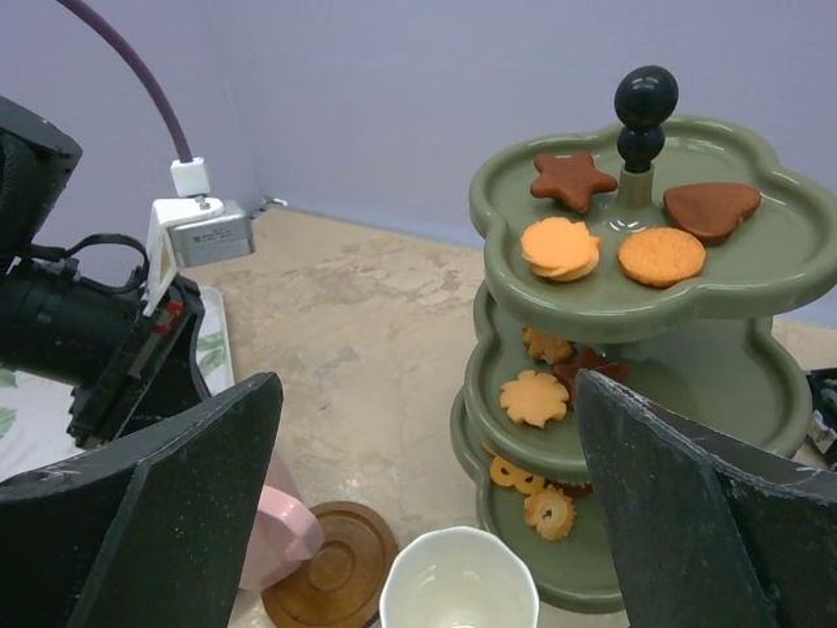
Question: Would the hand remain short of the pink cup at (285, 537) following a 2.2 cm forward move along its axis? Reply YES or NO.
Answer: NO

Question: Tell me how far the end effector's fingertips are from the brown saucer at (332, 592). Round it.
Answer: 0.31 m

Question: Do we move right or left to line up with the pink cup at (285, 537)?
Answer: left

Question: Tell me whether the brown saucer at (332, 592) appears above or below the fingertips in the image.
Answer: below

